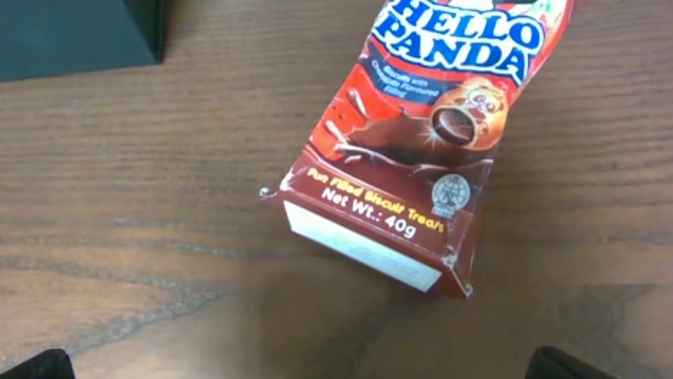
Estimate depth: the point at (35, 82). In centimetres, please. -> 21.2cm
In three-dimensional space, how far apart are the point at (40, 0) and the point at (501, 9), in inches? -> 6.6in
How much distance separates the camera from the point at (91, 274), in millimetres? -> 178mm
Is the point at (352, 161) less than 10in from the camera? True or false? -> true
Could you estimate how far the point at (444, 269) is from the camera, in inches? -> 5.4in
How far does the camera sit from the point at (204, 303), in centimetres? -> 17.5cm
